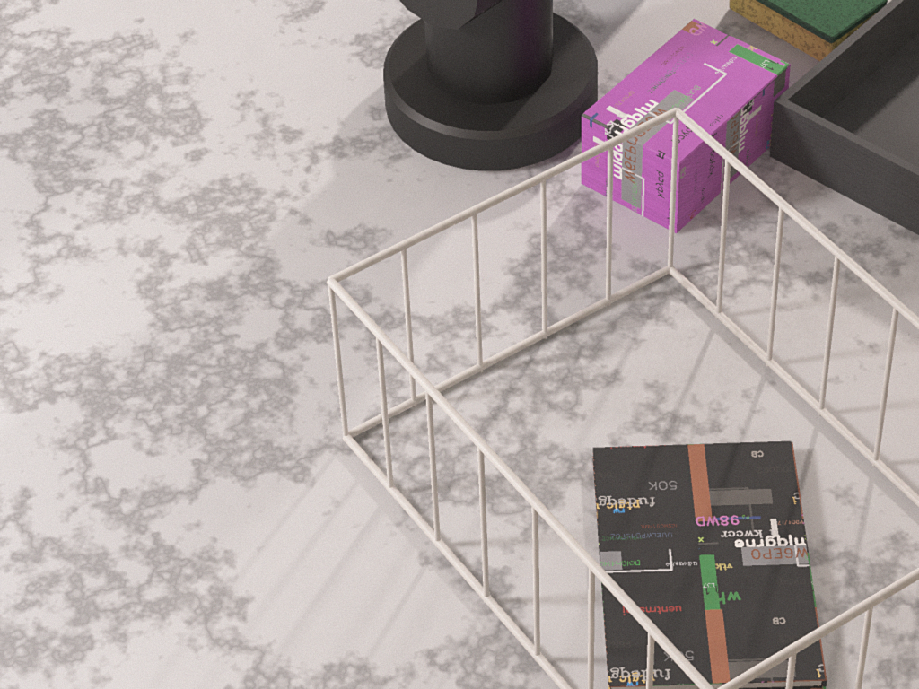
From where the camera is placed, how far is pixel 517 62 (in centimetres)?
160.7

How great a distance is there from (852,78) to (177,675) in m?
0.626

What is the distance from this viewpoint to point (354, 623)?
1384 millimetres

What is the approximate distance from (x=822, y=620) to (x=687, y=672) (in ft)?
0.680

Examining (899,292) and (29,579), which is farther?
(899,292)

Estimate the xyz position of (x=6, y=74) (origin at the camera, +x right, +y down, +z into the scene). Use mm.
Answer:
(-313, -187, 1719)

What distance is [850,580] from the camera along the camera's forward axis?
1393 mm

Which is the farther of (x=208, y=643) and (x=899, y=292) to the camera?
(x=899, y=292)

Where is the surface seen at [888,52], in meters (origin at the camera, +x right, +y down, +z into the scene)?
(0.291, -0.198, 1.689)

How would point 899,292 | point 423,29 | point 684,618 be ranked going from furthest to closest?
point 423,29 > point 899,292 > point 684,618

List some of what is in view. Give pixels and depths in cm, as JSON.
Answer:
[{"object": "box", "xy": [705, 91], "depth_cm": 159.0}]

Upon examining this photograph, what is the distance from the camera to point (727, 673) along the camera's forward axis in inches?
52.79

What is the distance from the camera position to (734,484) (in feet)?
4.699

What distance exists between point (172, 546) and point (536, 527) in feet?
0.829

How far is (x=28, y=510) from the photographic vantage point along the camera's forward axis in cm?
144.7

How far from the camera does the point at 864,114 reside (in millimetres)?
1657

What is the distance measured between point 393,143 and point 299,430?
0.258m

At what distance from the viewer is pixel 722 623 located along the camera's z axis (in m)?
1.364
